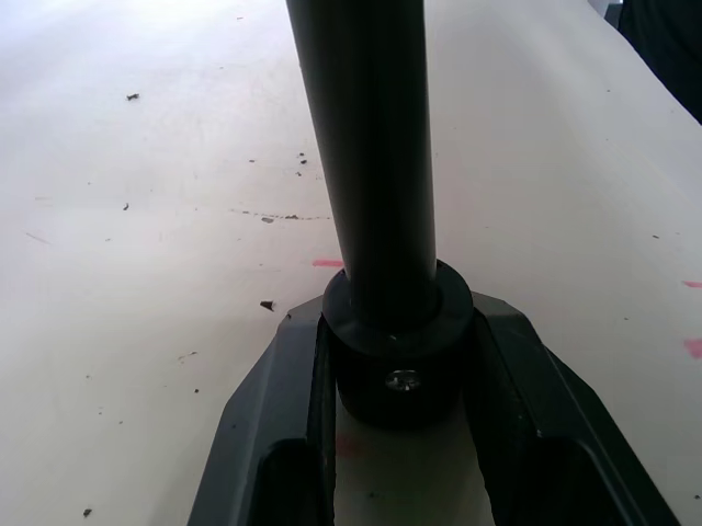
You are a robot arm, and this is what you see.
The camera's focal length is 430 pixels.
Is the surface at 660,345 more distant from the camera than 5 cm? Yes.
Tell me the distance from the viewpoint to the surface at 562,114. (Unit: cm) Approx. 19.5 cm.
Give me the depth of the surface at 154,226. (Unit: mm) Approx. 150 mm.
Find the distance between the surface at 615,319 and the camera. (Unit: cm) Approx. 11.3 cm.
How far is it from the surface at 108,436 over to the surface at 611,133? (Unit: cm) Approx. 20.9 cm.
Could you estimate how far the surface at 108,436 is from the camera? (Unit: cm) Approx. 9.8 cm.
